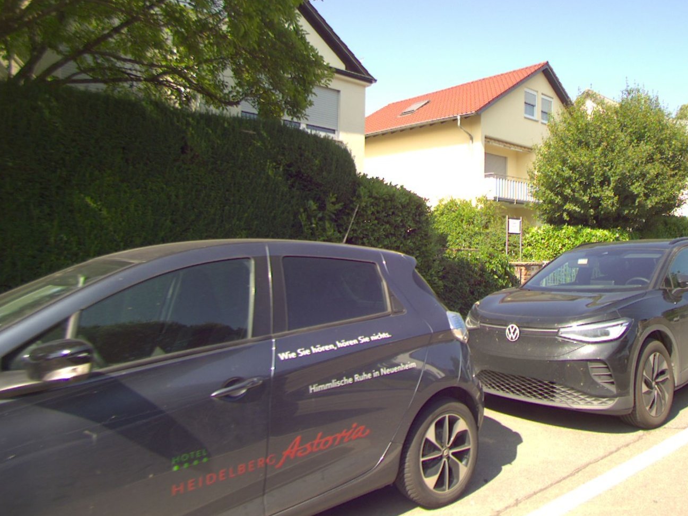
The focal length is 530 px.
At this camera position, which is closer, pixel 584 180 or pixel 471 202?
pixel 584 180

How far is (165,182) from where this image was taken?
22.4 feet

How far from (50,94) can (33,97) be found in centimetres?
19

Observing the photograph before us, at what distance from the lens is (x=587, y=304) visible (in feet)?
14.3

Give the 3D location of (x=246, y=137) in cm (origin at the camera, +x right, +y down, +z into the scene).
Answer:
(-133, -162, 748)

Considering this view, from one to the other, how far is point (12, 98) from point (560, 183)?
13.8 m

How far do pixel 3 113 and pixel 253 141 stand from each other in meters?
2.82

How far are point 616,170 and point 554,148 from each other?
72.9 inches

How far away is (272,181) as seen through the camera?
7617 mm

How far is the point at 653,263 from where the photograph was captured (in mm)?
4863

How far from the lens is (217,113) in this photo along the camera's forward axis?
7577 mm

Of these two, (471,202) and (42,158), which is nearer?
(42,158)

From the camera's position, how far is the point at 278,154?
772 centimetres

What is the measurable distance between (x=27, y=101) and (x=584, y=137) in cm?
1398

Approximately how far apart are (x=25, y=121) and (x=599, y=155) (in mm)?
13867

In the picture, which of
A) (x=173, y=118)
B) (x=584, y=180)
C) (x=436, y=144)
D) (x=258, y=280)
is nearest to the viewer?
(x=258, y=280)

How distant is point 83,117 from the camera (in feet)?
20.9

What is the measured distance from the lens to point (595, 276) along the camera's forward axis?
518 centimetres

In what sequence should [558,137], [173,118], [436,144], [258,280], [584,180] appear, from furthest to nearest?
1. [436,144]
2. [558,137]
3. [584,180]
4. [173,118]
5. [258,280]

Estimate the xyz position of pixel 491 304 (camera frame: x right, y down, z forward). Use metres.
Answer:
(1.47, 0.45, 5.14)

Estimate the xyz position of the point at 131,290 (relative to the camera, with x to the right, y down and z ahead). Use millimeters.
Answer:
(-891, 129, 2335)

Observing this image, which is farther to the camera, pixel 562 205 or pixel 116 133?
pixel 562 205

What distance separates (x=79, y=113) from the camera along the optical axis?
6327 millimetres
